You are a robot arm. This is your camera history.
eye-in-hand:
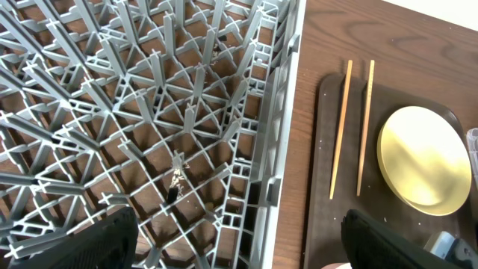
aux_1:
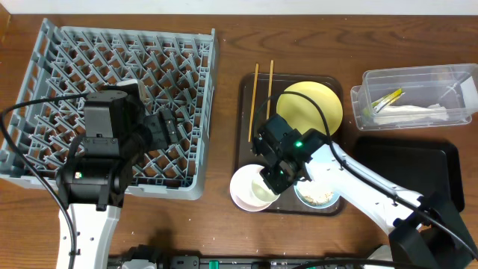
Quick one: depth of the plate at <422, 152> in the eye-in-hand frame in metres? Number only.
0.429
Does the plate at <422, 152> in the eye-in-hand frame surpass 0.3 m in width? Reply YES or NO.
NO.
